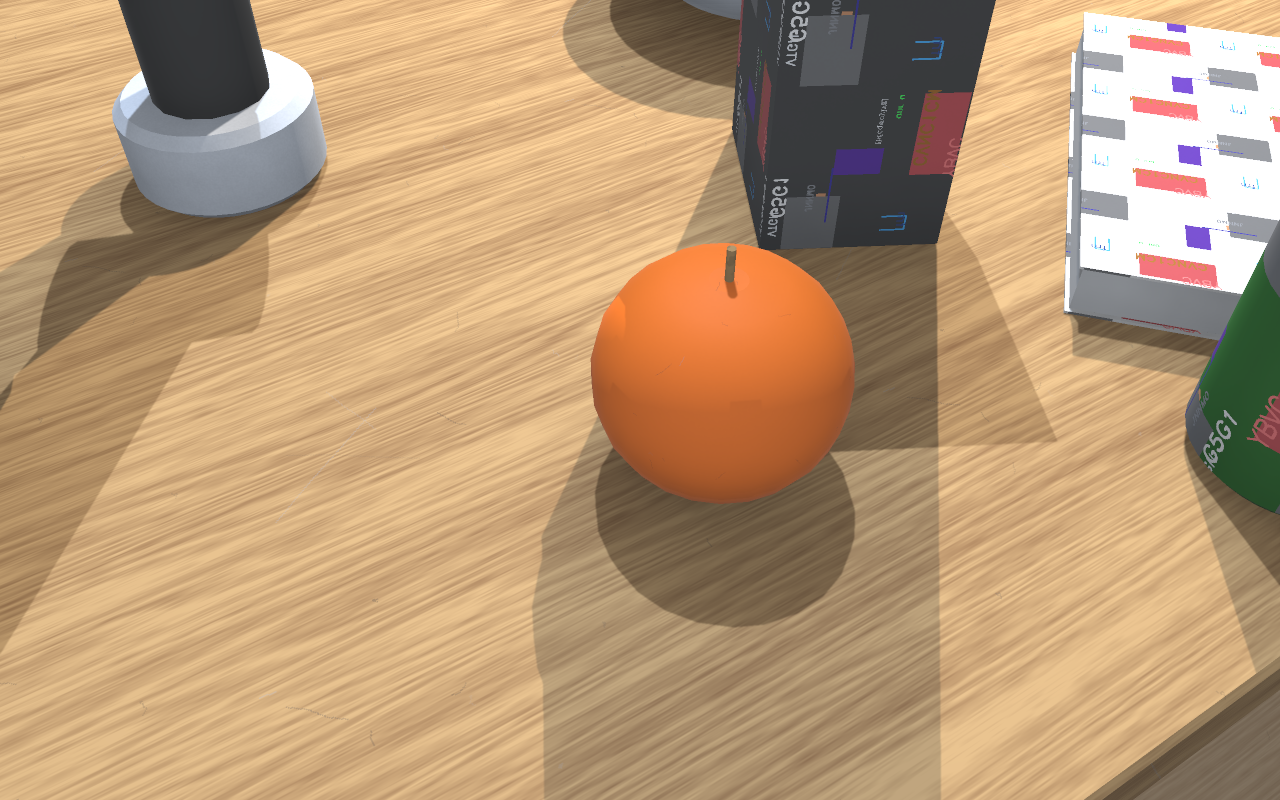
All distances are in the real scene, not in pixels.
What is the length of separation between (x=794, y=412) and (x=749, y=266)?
0.042 m

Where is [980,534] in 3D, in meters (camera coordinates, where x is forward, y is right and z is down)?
(0.325, 0.097, 0.038)

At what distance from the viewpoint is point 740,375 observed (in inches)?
11.22

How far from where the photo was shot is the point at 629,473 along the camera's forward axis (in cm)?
34.0

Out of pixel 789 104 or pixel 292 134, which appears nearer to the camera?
pixel 789 104

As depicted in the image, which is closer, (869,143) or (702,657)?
(702,657)

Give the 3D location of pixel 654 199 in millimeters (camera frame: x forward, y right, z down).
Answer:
(436, 6, -77)

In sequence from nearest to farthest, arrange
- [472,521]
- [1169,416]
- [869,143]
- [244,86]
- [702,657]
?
[702,657] < [472,521] < [1169,416] < [869,143] < [244,86]

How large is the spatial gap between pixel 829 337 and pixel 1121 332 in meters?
0.143

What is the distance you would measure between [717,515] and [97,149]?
304mm

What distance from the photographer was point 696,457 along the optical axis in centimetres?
29.3

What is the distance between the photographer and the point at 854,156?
388 mm

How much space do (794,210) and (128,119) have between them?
0.240 m

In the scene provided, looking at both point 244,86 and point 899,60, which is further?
point 244,86

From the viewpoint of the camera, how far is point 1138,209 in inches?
15.74

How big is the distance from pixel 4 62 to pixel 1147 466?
0.493m

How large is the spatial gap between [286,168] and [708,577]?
0.229 meters

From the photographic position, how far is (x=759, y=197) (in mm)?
409

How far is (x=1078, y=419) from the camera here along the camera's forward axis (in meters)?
0.357

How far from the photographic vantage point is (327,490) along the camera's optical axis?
334mm

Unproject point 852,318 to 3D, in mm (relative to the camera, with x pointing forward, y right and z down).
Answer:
(389, 73, -28)

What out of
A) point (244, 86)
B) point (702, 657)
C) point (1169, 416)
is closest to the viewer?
point (702, 657)

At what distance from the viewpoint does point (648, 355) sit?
0.292 meters
